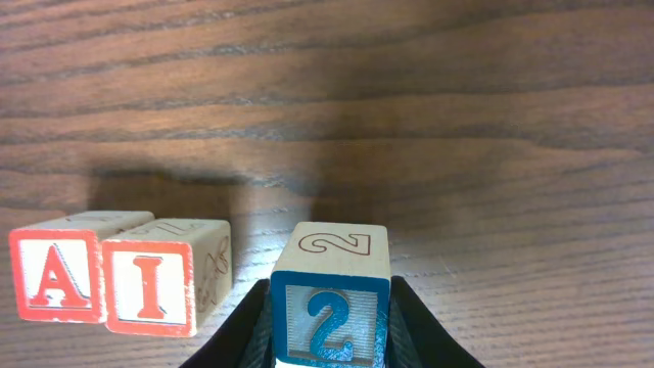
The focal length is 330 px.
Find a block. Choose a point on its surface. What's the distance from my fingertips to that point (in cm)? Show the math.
Where the fingertips would meet: at (323, 304), depth ≈ 9.5 cm
Block: at (330, 279), depth ≈ 7.9 cm
Forward = object depth − fingertip depth = 7.9 − 9.5 = -1.6 cm
Right of the fingertips ≈ 0.2 cm
Down from the fingertips ≈ -1.2 cm
Distance = √(forward² + right² + down²) = √((-1.6)² + 0.2² + (-1.2)²) = 2.0 cm
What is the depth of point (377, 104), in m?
0.116
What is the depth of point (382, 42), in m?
0.114
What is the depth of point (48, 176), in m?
0.133
